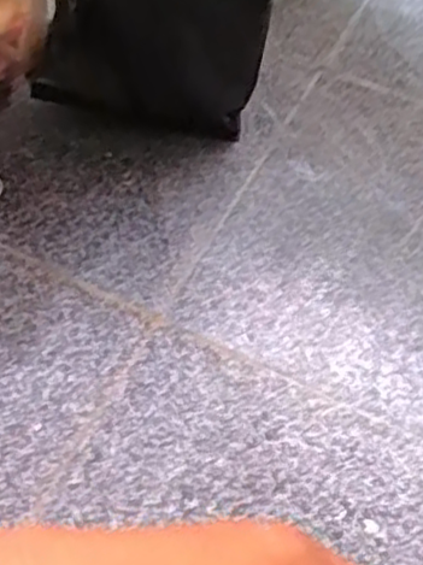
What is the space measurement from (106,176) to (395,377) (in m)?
0.264

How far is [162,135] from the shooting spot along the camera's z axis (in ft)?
2.110

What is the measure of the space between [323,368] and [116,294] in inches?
5.89

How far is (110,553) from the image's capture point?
262mm

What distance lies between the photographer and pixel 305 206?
0.631m

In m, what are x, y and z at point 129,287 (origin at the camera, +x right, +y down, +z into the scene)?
(-0.058, 0.003, 0.581)

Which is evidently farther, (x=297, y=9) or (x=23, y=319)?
(x=297, y=9)

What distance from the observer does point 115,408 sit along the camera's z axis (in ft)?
1.731

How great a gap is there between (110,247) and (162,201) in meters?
0.058

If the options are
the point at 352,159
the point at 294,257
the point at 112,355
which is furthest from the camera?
the point at 352,159

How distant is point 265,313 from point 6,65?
31.8 cm

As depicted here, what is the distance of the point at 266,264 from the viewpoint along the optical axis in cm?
60.0

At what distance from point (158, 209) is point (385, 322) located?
0.605 ft

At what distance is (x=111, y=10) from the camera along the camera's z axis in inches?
22.85

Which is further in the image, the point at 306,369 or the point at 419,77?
the point at 419,77

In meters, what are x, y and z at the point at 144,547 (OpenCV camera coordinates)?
(-0.022, 0.084, 0.265)

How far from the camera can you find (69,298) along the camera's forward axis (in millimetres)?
571

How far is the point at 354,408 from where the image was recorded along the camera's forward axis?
535 millimetres

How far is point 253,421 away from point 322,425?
0.141ft

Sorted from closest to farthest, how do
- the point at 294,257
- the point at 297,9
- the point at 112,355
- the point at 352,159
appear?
the point at 112,355 → the point at 294,257 → the point at 352,159 → the point at 297,9

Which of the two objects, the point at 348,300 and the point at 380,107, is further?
the point at 380,107

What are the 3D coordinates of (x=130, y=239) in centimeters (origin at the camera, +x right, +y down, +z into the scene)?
(-6.0, -3.2, 60.6)

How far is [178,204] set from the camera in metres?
0.625
